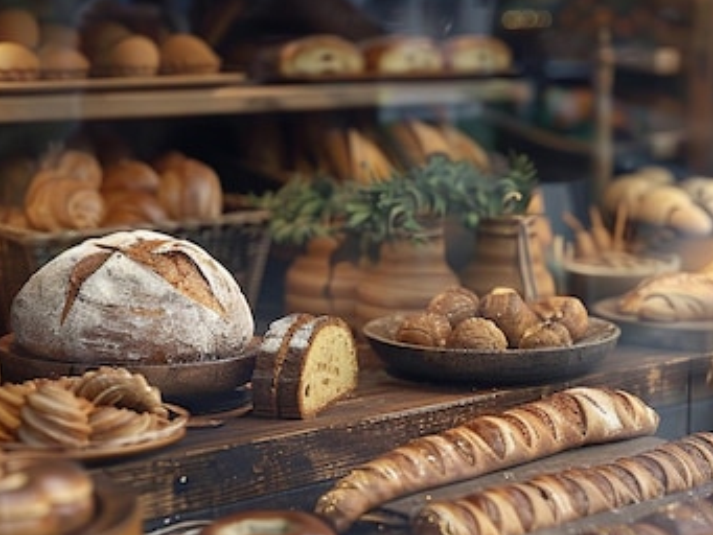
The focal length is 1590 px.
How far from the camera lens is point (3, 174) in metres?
4.08

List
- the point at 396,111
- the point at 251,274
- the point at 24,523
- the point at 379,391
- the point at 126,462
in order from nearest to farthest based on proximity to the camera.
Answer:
the point at 24,523 → the point at 126,462 → the point at 379,391 → the point at 251,274 → the point at 396,111

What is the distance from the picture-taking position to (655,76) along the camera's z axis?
18.7 feet

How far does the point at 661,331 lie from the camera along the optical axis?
3254mm

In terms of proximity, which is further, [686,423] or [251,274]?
[251,274]

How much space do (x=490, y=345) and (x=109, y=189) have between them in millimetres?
1529

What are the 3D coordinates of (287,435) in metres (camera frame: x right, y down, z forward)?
(-0.11, 0.27, 2.53)

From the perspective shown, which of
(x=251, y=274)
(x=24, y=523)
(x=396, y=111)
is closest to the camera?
(x=24, y=523)

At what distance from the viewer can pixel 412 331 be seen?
9.59 feet

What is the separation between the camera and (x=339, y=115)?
4.89 m

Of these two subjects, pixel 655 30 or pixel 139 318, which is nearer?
pixel 139 318

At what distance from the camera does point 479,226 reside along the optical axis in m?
3.30

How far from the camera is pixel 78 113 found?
4.16 m

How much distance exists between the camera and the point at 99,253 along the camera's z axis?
8.56 ft

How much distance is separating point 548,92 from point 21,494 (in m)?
4.30

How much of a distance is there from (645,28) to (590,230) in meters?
2.07

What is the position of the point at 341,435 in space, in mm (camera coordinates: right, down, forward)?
(-24, 278, 2620)

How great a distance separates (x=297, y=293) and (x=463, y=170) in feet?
1.46

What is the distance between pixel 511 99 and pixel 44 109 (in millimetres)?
1833

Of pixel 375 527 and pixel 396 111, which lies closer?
pixel 375 527

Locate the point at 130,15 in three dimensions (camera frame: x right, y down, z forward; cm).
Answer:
(-63, -70, 446)

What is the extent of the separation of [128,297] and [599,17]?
3.82 metres

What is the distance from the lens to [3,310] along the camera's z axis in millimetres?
2865
